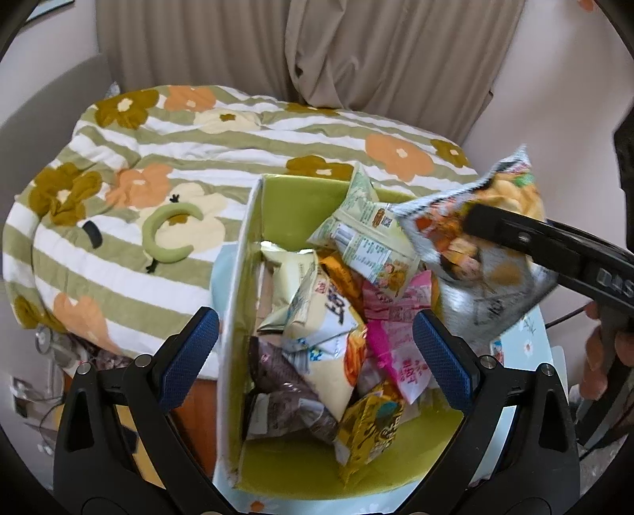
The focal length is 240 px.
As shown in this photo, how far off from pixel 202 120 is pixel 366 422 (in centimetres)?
98.5

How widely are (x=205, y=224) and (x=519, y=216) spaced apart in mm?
628

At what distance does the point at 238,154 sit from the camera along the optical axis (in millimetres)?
748

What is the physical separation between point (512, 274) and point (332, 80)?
3.712ft

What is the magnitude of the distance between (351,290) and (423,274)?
10.6cm

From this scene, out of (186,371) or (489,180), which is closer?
(186,371)

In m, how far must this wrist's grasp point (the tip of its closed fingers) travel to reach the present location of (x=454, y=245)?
0.090

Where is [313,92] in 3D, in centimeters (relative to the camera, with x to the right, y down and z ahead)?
(-1.6, -69.2, 97.1)

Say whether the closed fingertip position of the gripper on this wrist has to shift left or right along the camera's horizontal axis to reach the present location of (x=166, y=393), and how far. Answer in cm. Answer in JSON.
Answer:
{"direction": "left", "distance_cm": 4.9}

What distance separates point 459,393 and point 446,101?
1.511 meters

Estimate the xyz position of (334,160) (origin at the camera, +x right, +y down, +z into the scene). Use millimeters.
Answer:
(60, -282, 800)

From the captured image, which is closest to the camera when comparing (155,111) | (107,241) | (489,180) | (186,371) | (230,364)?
(186,371)

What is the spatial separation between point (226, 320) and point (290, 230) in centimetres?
17.5

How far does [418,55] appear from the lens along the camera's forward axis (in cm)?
89.6

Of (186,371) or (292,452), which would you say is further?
(292,452)

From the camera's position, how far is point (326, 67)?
890mm

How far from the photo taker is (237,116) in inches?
32.47

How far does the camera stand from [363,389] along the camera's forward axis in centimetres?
20.9

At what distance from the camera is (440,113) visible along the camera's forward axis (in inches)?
45.84

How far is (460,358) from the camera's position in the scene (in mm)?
69

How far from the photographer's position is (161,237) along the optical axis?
53.7 cm

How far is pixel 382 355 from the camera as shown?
21.9cm

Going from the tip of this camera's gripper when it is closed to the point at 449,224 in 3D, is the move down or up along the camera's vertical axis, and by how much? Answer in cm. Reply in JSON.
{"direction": "up", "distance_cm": 4.6}

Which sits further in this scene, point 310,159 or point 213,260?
point 310,159

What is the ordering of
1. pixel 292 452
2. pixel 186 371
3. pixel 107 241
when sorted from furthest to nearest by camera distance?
pixel 107 241 → pixel 292 452 → pixel 186 371

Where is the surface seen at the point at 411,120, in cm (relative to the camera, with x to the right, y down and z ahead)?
(55.7, -72.6, 124.1)

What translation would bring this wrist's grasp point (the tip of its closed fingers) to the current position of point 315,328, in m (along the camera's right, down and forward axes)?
(-0.001, 0.026, 0.037)
